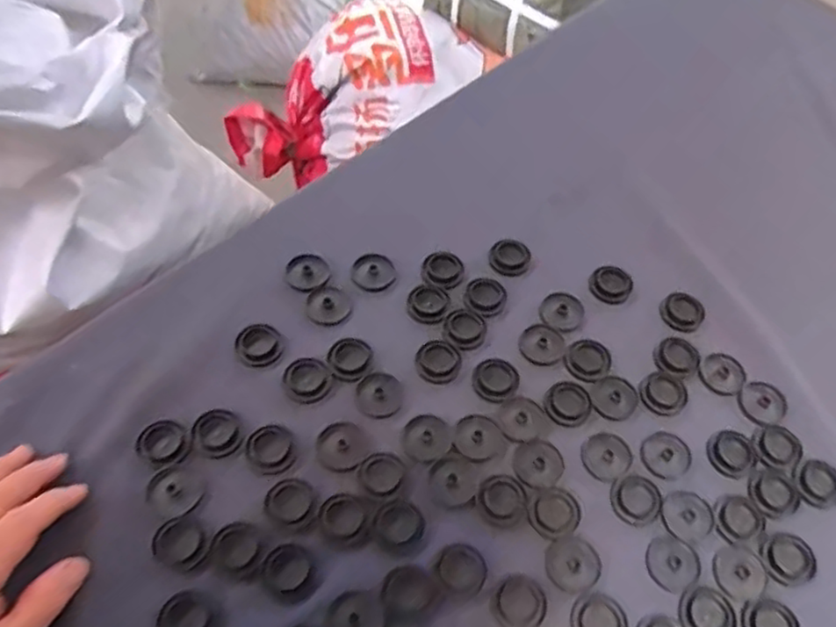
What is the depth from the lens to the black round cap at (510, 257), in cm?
53.5
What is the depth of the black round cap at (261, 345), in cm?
48.0
